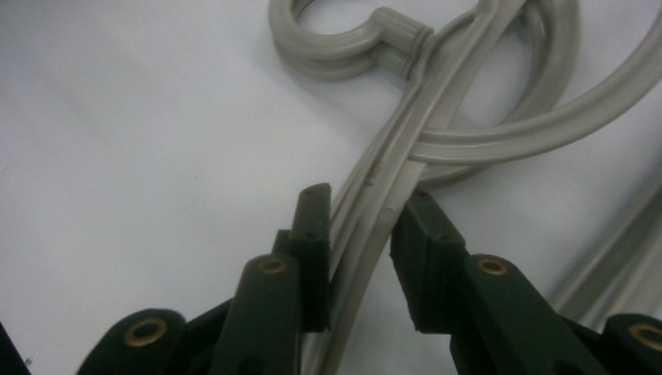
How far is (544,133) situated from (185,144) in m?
0.156

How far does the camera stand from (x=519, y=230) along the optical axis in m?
0.136

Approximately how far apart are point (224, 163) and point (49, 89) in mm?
124

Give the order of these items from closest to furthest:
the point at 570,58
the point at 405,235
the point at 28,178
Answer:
the point at 405,235, the point at 570,58, the point at 28,178

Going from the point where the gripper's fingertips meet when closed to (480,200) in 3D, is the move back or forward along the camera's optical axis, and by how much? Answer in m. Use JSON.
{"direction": "forward", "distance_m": 0.029}

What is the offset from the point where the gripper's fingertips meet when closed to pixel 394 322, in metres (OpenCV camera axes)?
(0.017, 0.048, 0.025)

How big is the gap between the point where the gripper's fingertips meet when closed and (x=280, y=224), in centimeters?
5.4

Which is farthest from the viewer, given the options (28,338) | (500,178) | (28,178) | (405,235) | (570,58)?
(28,178)

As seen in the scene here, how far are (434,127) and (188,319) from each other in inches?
5.27

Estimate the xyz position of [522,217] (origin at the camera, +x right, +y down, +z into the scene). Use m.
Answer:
(0.078, 0.012, 0.137)

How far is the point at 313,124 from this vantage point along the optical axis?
6.41 inches

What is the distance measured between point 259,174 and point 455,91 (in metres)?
0.098

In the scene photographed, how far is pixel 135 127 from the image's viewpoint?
0.181 m

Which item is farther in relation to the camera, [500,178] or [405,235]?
[500,178]

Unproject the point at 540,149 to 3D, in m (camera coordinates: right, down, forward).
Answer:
(0.052, -0.009, 0.084)

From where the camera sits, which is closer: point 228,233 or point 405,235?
point 405,235

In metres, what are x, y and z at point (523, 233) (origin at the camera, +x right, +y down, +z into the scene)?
(0.078, 0.019, 0.136)

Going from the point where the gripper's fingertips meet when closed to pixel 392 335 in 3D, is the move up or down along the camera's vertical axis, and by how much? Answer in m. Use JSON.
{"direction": "down", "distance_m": 0.053}

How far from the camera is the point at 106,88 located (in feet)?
0.623

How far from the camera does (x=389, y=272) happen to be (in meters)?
0.142

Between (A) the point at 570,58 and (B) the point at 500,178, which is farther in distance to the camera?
(B) the point at 500,178

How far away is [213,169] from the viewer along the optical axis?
167 mm

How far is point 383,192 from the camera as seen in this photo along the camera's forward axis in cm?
9.2

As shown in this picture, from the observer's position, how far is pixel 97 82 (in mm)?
192

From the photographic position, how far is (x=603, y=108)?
0.266 ft

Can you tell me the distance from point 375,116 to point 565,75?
0.242ft
